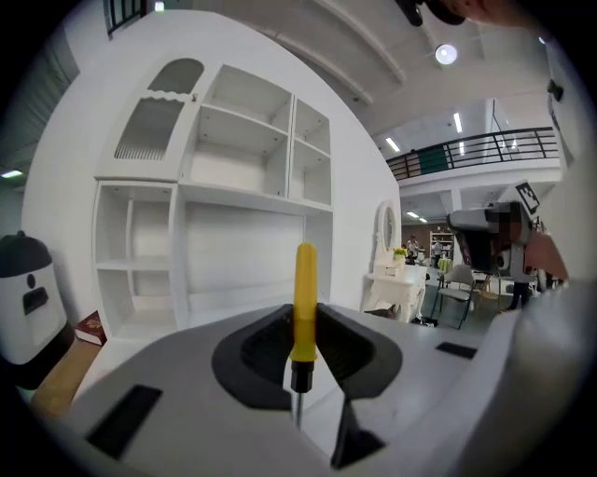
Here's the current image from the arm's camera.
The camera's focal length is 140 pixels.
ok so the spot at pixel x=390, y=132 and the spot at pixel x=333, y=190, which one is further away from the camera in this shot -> The spot at pixel x=390, y=132
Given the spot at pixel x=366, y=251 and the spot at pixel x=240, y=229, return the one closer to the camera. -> The spot at pixel x=240, y=229
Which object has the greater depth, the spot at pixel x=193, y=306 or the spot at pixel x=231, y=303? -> The spot at pixel x=231, y=303
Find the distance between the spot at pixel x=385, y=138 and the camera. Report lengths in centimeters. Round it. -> About 460cm
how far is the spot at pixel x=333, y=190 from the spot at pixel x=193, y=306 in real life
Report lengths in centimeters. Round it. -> About 93cm
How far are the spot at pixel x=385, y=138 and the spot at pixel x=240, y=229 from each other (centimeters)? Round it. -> About 677cm
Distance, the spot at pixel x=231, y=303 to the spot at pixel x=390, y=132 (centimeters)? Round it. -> About 682cm
